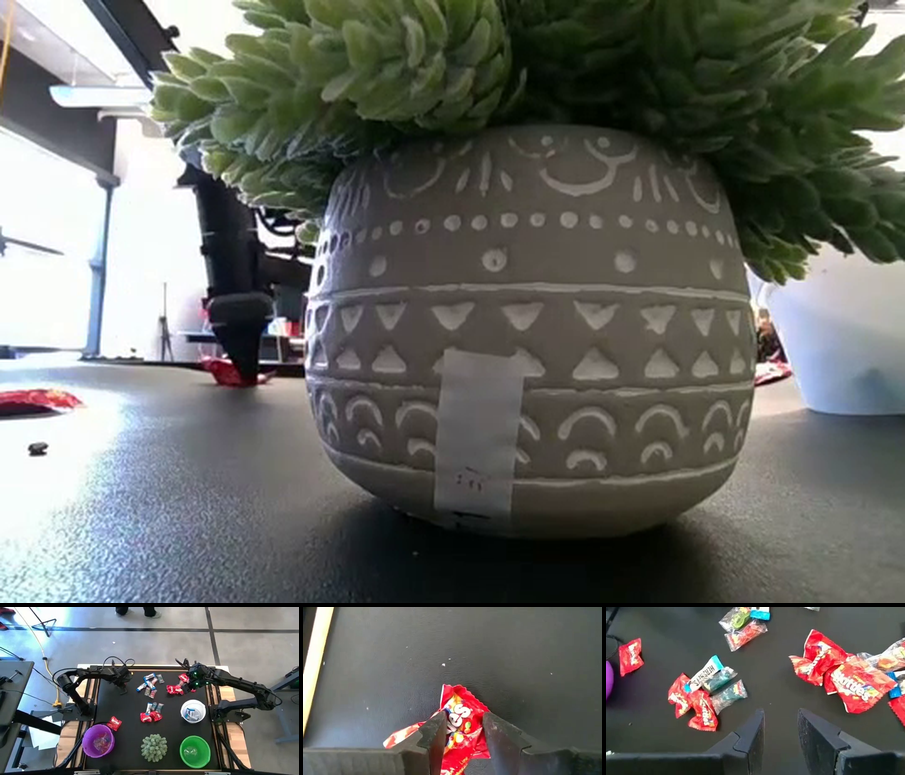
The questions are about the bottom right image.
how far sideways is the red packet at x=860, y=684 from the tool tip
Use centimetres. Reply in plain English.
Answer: Seen from the wrist camera, the red packet at x=860, y=684 is offset from the fingertips by 11 cm to the right.
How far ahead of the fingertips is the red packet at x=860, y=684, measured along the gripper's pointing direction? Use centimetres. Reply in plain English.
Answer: For the fingertips to be even with the red packet at x=860, y=684, the arm must advance 12 cm.
